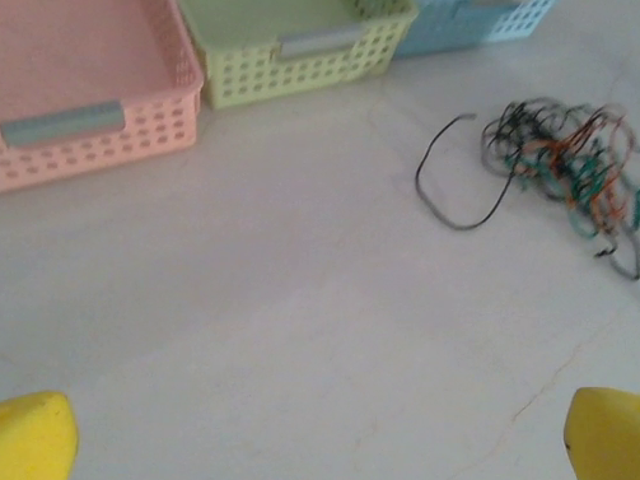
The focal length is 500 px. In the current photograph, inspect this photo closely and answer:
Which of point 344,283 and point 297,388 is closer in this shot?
point 297,388

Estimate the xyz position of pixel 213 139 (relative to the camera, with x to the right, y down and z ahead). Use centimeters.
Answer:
(-9.7, -9.2, 45.3)

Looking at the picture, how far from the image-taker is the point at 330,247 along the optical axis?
421mm

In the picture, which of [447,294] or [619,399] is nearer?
[619,399]

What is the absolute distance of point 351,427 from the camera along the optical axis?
0.357 m

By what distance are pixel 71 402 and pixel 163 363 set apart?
6.4 cm

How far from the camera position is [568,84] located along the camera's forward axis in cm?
56.8

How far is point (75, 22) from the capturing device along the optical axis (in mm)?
486

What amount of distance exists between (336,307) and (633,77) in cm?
47.9

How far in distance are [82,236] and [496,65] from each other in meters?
0.467

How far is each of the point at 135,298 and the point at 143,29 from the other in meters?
0.285

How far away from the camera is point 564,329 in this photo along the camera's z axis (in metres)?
0.421

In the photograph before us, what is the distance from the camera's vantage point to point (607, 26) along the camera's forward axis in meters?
0.632

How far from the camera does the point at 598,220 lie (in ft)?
1.561

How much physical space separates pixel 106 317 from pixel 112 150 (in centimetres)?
13.5

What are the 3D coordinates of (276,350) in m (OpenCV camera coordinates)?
(-0.032, 0.082, 0.374)

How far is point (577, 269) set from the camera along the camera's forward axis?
451 millimetres

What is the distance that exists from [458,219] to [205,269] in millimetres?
228

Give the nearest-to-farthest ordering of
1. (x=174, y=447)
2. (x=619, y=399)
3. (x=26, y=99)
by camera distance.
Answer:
(x=619, y=399) → (x=174, y=447) → (x=26, y=99)

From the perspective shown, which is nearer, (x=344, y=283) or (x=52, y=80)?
(x=344, y=283)

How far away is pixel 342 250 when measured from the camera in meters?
0.422

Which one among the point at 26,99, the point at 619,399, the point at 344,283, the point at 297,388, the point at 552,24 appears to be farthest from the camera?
the point at 552,24

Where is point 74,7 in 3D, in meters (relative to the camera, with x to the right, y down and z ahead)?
(-0.250, -0.237, 0.495)
